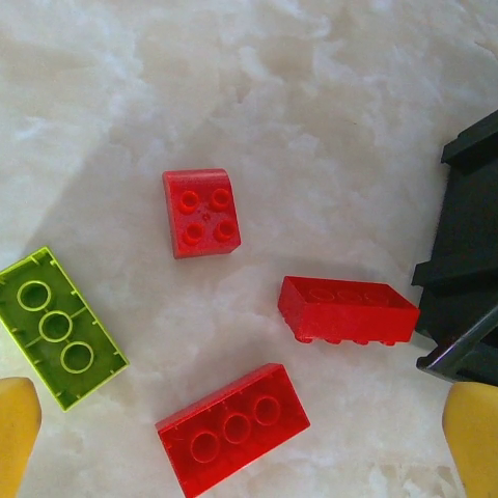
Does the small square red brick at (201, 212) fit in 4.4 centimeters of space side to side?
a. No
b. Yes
b.

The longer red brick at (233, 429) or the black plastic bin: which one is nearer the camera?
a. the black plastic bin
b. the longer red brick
b.

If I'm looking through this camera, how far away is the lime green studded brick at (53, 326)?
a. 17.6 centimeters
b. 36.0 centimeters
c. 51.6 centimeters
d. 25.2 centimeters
a.

